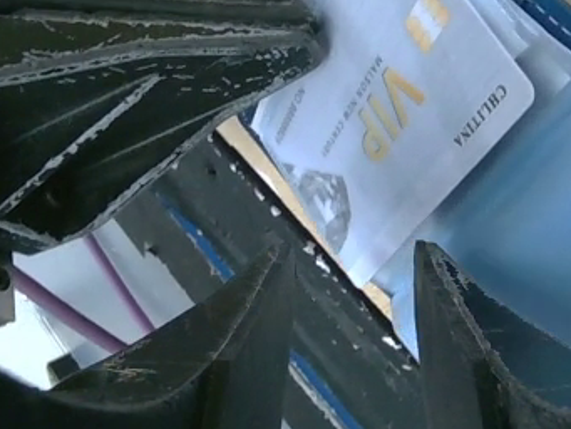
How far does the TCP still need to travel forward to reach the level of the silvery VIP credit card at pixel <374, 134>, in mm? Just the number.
24
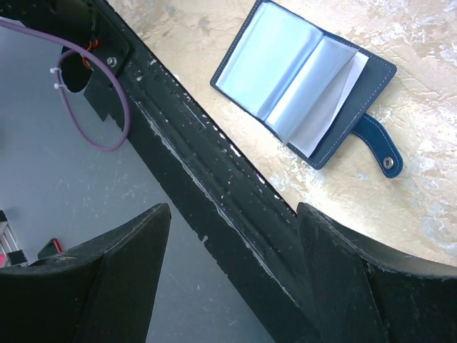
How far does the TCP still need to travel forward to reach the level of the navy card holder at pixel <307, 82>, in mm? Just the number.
144
